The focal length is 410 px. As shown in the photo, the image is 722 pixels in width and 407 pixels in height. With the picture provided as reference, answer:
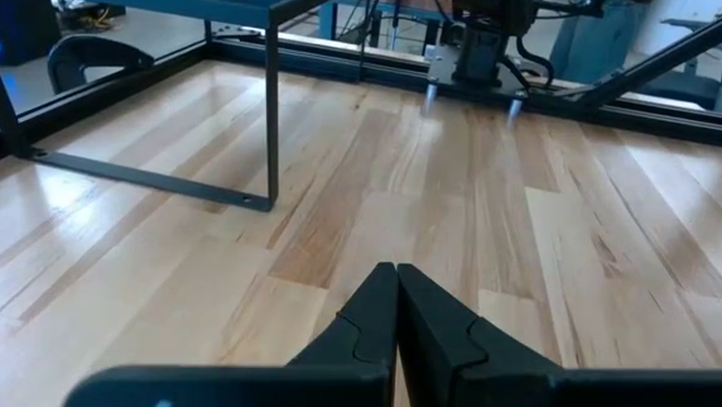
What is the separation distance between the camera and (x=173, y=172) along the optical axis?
320 millimetres

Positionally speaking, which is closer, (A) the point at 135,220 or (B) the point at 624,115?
(A) the point at 135,220

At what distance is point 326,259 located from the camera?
25.7 centimetres

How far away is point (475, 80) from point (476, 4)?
3.50 inches

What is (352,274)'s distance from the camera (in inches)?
9.79

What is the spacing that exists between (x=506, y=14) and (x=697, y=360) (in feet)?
1.29

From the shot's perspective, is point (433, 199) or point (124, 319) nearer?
point (124, 319)

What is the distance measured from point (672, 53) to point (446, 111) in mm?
260

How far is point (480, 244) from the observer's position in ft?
0.94

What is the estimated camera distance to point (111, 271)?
0.23 meters

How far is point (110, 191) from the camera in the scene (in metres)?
0.29

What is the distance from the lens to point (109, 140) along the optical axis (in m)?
0.35

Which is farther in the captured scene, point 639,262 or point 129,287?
point 639,262

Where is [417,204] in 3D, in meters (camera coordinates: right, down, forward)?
(0.044, 0.001, 0.322)

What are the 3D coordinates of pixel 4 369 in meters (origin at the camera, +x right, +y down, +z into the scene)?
(-0.155, 0.072, 0.176)

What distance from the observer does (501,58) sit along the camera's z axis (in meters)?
0.51

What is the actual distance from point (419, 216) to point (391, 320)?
238 mm

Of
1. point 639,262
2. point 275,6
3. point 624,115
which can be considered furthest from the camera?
point 624,115

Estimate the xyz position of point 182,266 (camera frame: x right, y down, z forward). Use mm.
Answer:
(-105, 37, 239)

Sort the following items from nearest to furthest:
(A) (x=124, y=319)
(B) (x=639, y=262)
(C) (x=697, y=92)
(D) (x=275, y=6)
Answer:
(A) (x=124, y=319)
(D) (x=275, y=6)
(B) (x=639, y=262)
(C) (x=697, y=92)

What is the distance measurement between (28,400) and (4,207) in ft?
0.51

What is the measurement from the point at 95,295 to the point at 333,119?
285mm

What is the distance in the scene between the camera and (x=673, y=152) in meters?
0.47
